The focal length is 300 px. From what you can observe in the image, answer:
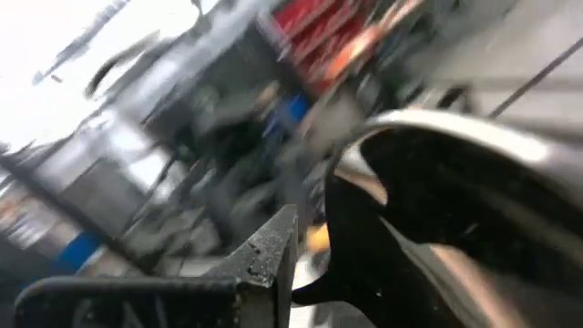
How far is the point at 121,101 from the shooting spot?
10.553ft

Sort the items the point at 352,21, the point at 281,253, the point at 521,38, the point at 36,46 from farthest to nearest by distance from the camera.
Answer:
the point at 352,21 → the point at 36,46 → the point at 521,38 → the point at 281,253

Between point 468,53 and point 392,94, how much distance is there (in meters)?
0.786

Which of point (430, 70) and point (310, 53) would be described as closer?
point (430, 70)

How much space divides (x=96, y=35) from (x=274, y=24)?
1.950 meters

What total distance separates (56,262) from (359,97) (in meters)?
2.940

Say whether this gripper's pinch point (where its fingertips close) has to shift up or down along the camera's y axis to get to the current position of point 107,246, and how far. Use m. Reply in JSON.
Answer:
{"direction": "down", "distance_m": 0.141}

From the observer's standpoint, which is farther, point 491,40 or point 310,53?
point 310,53

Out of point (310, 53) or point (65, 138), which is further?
point (310, 53)

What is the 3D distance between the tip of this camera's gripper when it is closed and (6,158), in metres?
0.637

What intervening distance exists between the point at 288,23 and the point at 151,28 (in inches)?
61.69

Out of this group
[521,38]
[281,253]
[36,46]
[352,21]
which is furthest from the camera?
[352,21]

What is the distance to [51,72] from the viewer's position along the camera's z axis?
2914mm

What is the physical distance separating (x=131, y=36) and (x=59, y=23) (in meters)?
0.620

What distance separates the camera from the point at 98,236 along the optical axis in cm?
56.8

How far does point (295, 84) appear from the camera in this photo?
368.2 centimetres

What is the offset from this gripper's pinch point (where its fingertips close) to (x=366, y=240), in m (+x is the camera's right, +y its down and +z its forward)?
(0.011, 0.003, -0.025)

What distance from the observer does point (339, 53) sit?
3.062 metres

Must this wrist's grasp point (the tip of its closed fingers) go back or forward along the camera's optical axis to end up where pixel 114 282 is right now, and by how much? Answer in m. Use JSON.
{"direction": "back", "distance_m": 0.075}

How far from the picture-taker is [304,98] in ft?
12.201

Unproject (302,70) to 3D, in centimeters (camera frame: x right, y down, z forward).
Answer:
(13.4, -119.1, 367.0)

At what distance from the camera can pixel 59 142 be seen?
2.980 m

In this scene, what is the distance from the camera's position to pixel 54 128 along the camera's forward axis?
9.757 feet

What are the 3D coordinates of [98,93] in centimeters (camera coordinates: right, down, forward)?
(-208.7, -78.2, 313.6)

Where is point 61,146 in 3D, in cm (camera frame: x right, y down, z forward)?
(-238.7, -20.2, 300.1)

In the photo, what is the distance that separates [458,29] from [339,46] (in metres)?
1.290

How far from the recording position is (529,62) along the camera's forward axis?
1992 millimetres
